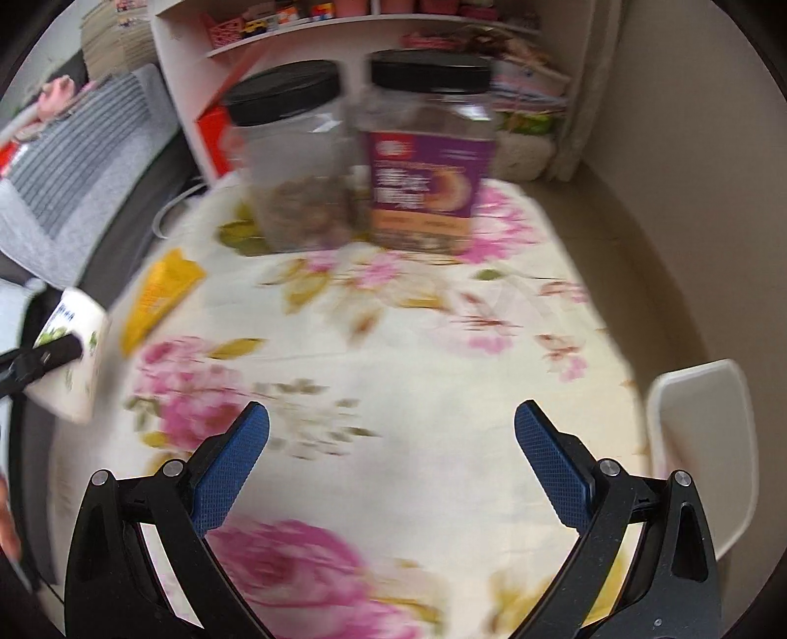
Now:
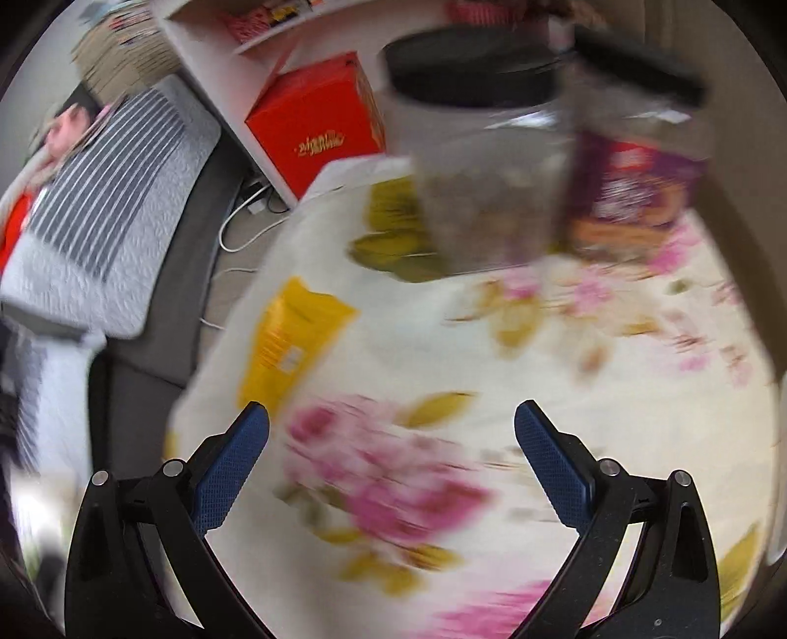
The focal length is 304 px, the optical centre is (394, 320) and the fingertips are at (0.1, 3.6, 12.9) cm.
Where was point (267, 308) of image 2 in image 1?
[153, 269]
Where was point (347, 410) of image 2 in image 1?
[182, 344]
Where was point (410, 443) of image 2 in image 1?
[210, 369]
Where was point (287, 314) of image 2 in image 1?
[164, 274]
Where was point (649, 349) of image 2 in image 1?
[429, 322]
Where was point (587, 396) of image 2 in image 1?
[352, 353]
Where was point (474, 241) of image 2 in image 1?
[291, 227]
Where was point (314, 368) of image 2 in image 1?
[172, 314]
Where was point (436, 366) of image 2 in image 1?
[243, 317]
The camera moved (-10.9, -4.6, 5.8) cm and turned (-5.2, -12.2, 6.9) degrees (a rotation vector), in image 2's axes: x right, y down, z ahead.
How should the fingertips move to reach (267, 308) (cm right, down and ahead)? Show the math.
Match in image 1: (153, 269)
Lens distortion: too large to triangulate
Estimated depth ≈ 25.3 cm
Right of the camera ≈ -11.3 cm
Down from the camera ≈ -1.1 cm
Offset = (right, down, depth) - fingertips = (-11.3, -1.1, 25.3) - (0.1, 3.6, 12.9) = (-11.4, -4.7, 12.4) cm
Between the fingers? no
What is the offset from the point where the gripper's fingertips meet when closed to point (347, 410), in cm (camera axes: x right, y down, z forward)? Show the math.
Match in image 1: (182, 344)
Lens distortion: too large to triangulate
Estimated depth ≈ 21.1 cm
Right of the camera ≈ -3.4 cm
Down from the camera ≈ 6.5 cm
Offset = (right, down, depth) - fingertips = (-3.4, 6.5, 21.1) - (0.1, 3.6, 12.9) = (-3.5, 2.9, 8.2) cm
Between the fingers? no
